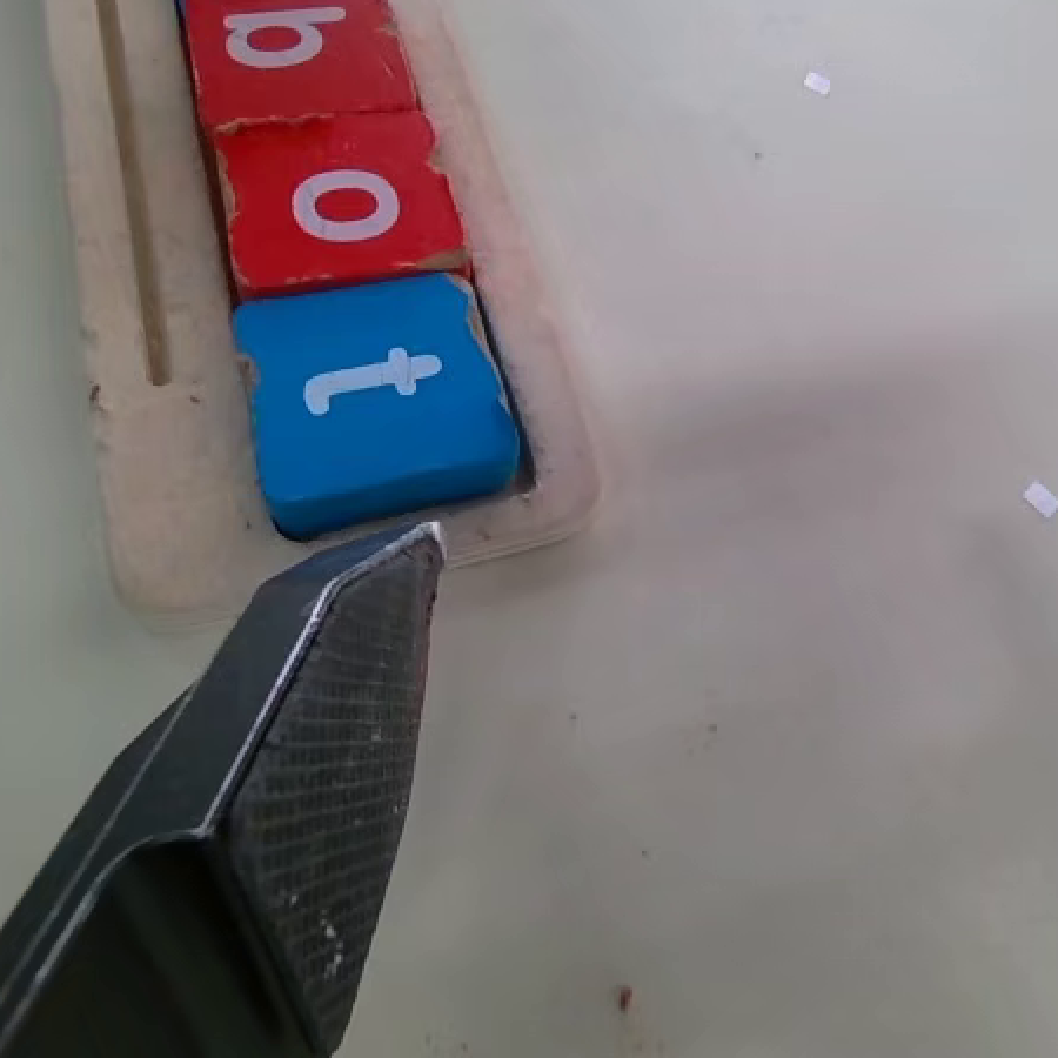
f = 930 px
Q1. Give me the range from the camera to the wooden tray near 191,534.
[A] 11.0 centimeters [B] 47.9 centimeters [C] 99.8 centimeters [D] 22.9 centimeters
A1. A

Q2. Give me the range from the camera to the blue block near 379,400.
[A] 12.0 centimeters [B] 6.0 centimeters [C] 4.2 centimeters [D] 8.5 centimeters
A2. A

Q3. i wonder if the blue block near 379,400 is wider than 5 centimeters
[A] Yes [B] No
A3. B

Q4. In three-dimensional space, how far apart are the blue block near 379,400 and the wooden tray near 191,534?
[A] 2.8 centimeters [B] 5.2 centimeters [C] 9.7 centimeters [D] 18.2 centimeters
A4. A

